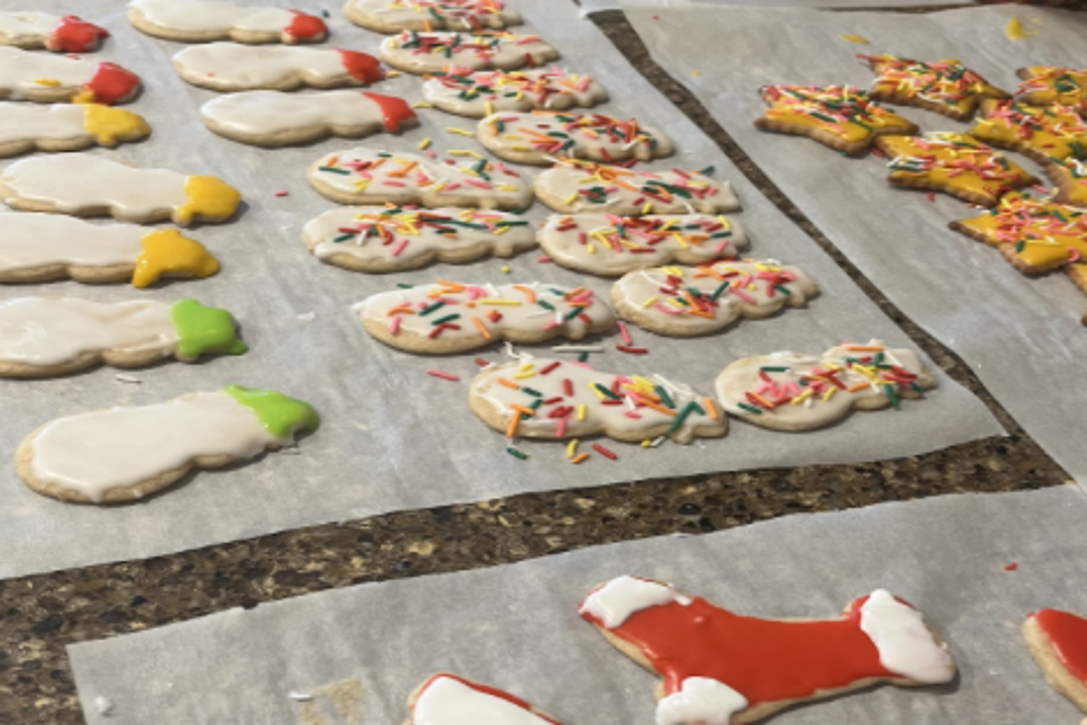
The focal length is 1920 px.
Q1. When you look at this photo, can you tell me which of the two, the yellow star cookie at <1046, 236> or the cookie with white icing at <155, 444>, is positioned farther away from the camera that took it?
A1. the yellow star cookie

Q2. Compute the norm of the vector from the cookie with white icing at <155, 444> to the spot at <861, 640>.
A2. roughly 21.5 cm

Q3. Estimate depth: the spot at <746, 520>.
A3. roughly 58.7 cm

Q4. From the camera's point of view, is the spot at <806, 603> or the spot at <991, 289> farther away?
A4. the spot at <991, 289>

